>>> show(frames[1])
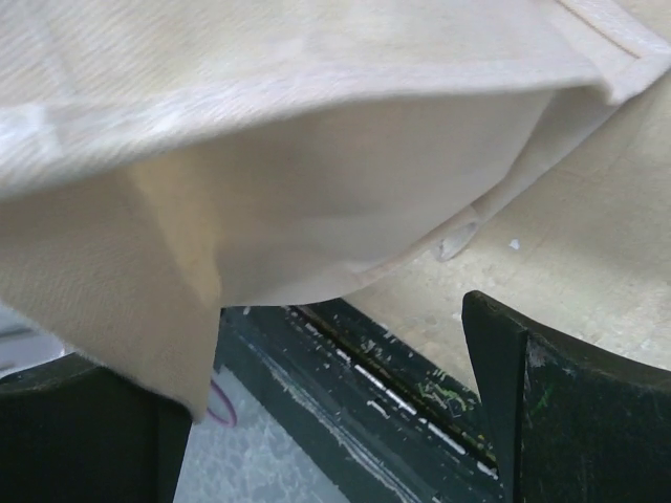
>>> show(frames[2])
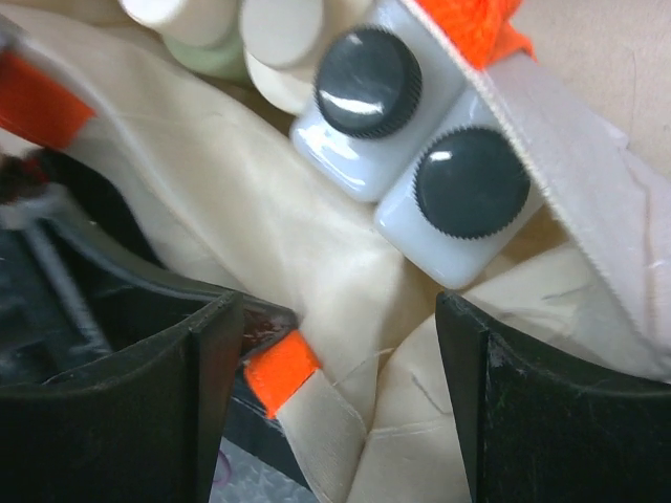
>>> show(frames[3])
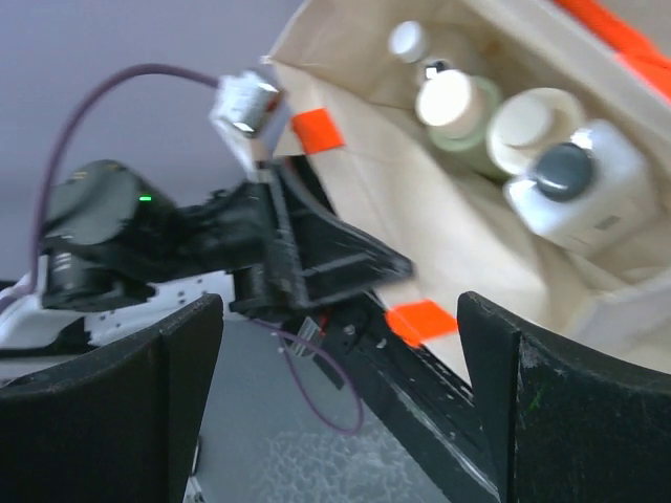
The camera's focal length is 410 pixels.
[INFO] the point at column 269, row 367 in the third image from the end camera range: 38.2 cm
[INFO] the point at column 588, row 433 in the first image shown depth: 7.3 cm
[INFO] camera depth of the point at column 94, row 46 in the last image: 52.0 cm
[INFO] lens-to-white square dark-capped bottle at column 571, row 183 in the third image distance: 24.4 cm
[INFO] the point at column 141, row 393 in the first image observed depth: 9.2 cm
